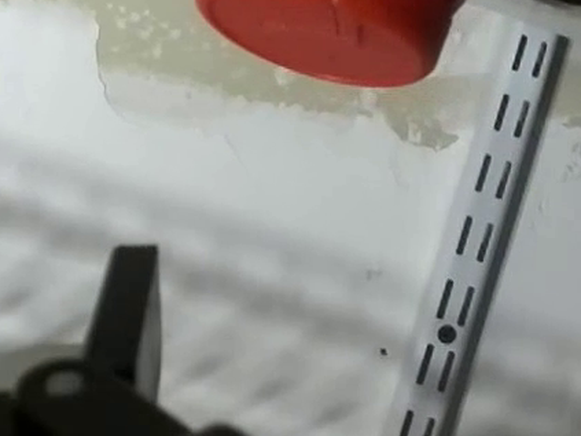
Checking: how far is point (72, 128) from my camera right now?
~49.4 centimetres.

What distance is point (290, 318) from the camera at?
~48.5 centimetres.

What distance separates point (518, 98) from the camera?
~49.4 centimetres.

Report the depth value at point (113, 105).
~49.6 centimetres.

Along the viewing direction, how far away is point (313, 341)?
~48.4 centimetres.

